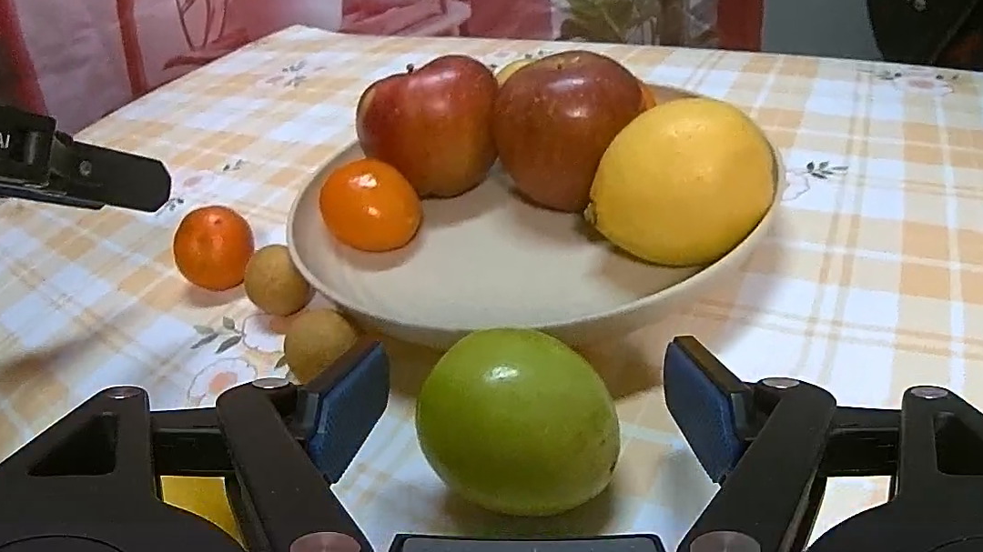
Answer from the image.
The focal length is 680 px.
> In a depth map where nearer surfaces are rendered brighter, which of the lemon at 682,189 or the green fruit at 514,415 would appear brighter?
the green fruit
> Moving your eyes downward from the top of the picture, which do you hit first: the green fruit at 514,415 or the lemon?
the lemon
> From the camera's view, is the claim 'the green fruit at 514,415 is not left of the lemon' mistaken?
yes
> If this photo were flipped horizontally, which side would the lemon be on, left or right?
left
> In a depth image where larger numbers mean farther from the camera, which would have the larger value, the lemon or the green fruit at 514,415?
the lemon
